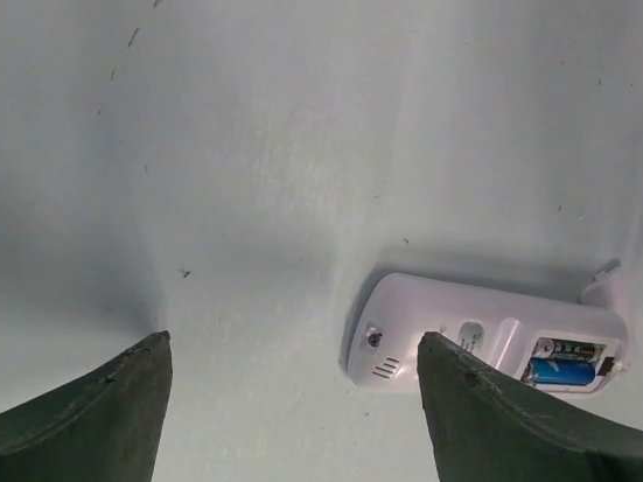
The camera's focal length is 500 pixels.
the blue battery horizontal offset from tool tip:
right by 10.4 centimeters
axial distance tip to the blue battery:
2.2 centimeters
